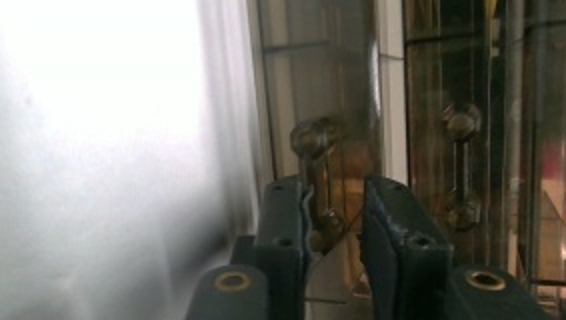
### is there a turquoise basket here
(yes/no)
no

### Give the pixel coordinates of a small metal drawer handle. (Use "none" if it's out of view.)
column 319, row 159

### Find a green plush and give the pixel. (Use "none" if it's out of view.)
none

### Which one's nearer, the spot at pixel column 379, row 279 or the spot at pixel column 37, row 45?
the spot at pixel column 37, row 45

